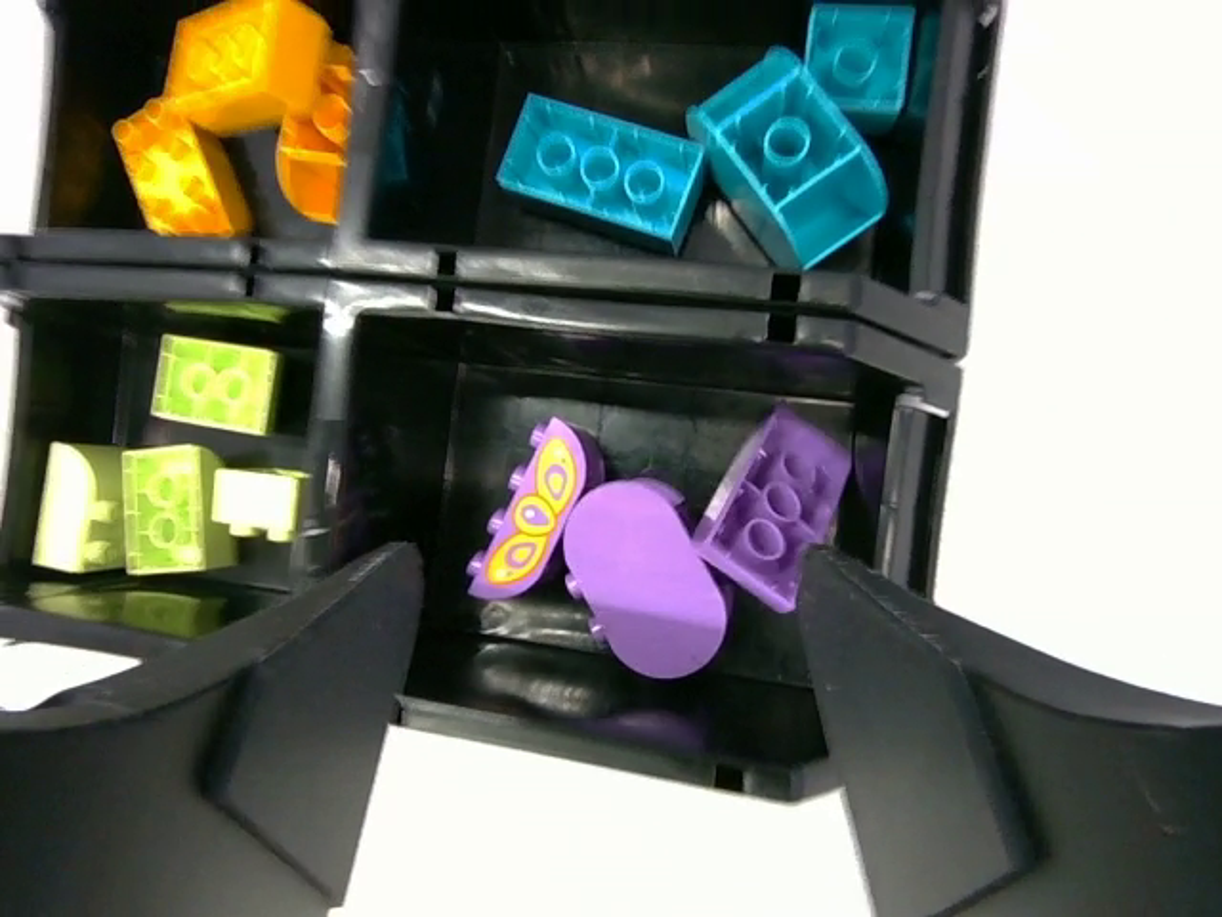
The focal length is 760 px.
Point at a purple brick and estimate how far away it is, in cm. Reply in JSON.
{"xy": [774, 505], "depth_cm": 23.6}
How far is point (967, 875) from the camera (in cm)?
7.9
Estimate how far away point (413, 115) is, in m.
0.222
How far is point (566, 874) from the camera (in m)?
0.270
